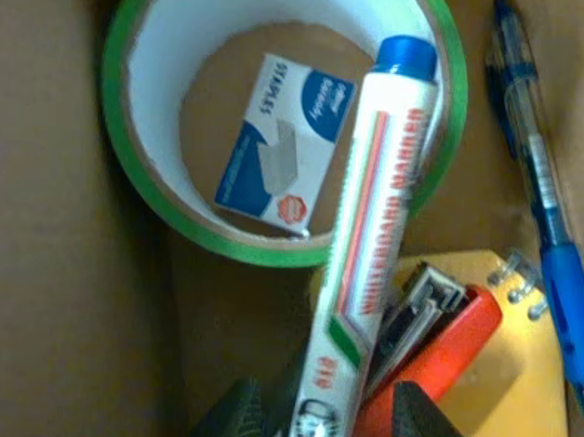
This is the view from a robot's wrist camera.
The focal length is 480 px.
Pulling the tape roll to centre it in the picture: is the trailing edge its left or right side?
=> left
Hit the tape roll sideways toward the nearest side edge of the frame. Which way is that, right or left?
=> left
